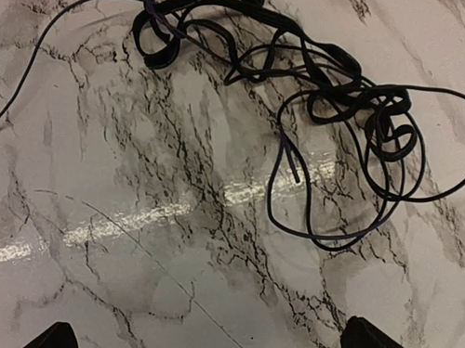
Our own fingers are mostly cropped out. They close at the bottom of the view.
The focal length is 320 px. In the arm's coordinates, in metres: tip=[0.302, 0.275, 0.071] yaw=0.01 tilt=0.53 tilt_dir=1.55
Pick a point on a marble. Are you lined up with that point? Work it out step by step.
Marble: pixel (107, 214)
Spot straight below the gripper: (208, 295)
Gap right in the picture ~ -0.051 m
Gap up in the picture ~ 0.042 m
Picture right, in the arm's axes = (cos(yaw), sin(yaw)) = (cos(0.01), sin(0.01)) = (1.000, 0.010)
Picture up, in the arm's axes = (-sin(yaw), cos(yaw)) = (-0.010, 1.000)
Move = gap right * picture right + gap up * picture up = -0.051 * (1.000, 0.010) + 0.042 * (-0.010, 1.000) = (-0.051, 0.041) m
New position = tip + move = (0.302, 0.275) + (-0.051, 0.041) = (0.251, 0.316) m
Length of the move = sqrt((-0.051)**2 + 0.041**2) = 0.065 m
Lined up (within 0.02 m)? 0.065 >= 0.02, so no
